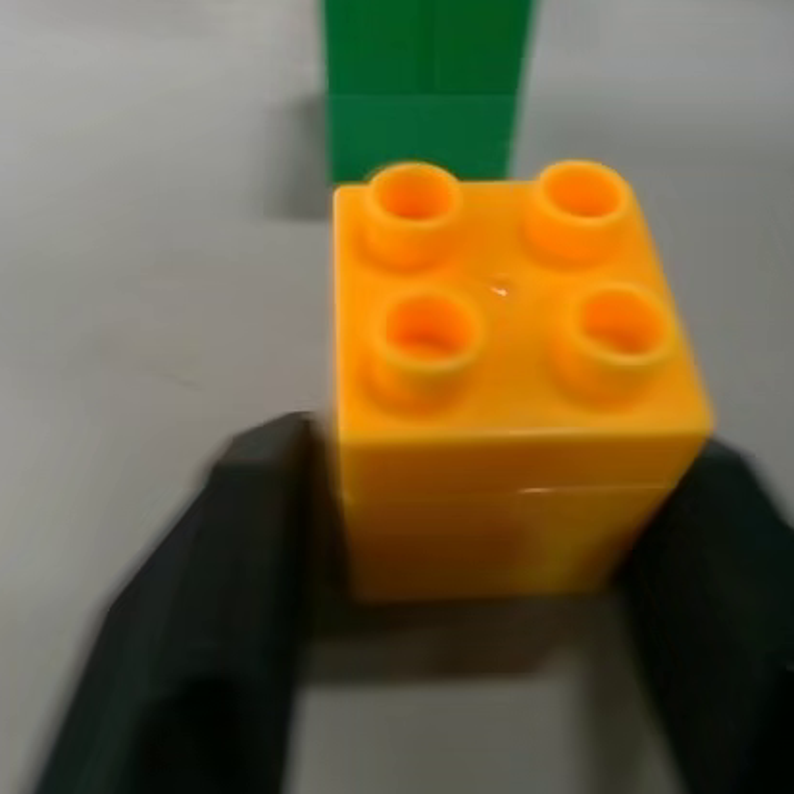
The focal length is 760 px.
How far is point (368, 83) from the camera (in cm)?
11.4
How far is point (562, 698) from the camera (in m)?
0.08
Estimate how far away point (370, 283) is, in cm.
7.6
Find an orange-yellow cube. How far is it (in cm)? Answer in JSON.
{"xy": [512, 377], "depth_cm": 6.9}
